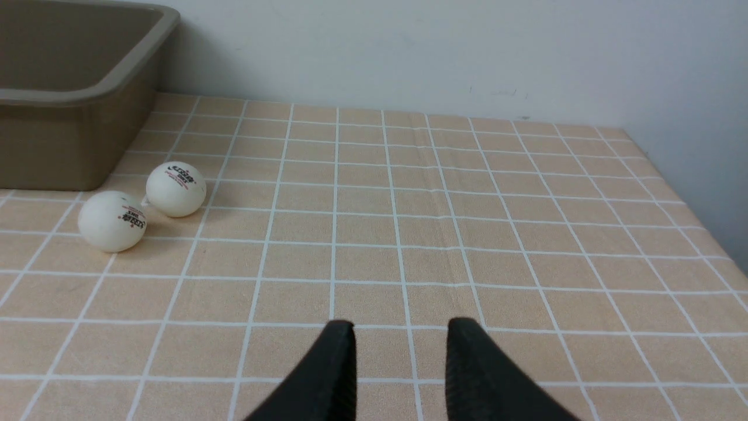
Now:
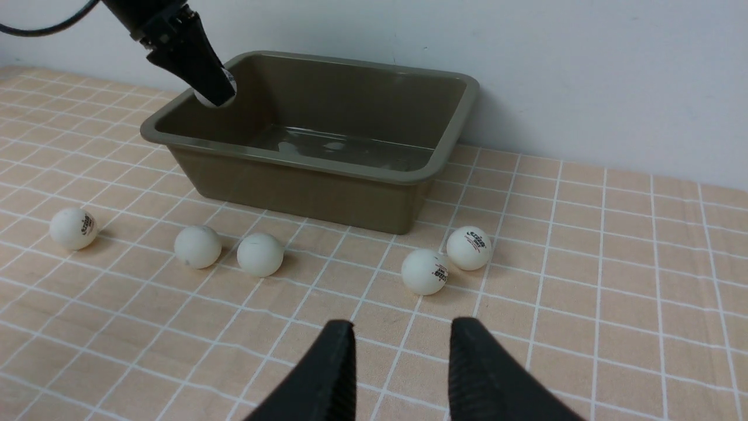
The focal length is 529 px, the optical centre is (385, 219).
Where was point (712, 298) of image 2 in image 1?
[444, 207]
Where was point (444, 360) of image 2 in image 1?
[143, 322]
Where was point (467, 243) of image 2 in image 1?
[169, 180]
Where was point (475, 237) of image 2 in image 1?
[180, 172]
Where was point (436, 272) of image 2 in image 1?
[124, 216]
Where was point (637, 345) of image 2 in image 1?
[376, 260]
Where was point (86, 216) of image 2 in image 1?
out of view
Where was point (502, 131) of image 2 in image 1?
[223, 75]
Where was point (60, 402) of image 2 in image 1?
out of view
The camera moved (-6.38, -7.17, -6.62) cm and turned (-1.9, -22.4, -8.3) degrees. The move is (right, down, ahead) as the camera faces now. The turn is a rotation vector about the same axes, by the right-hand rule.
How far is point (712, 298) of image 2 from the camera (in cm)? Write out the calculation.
In image 1: (444, 207)
Lens distortion: small
Without the rotation = (444, 207) rotated by (1.9, 22.4, 8.3) degrees = (678, 213)
Parallax in y = 213 - 298 = -85 px
Pixels from centre = 213 - 219 = -6 px
Depth = (focal length * move down - pixels from centre * move ahead) / parallax = (529 * (-7.17) - (-6) * (-6.62)) / (-85) = (-3792.93 - 39.72) / (-85) = -3832.65 / (-85) = 45.1 cm
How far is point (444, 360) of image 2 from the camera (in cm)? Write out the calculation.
In image 1: (143, 322)
Lens distortion: small
Without the rotation = (143, 322) rotated by (1.9, 22.4, 8.3) degrees = (355, 277)
Parallax in x = 355 - 444 = -89 px
Pixels from centre = 355 - 385 = -30 px
Depth = (focal length * move right - pixels from centre * move ahead) / parallax = (529 * (-6.38) - (-30) * (-6.62)) / (-89) = (-3375.02 - 198.6) / (-89) = -3573.62 / (-89) = 40.2 cm
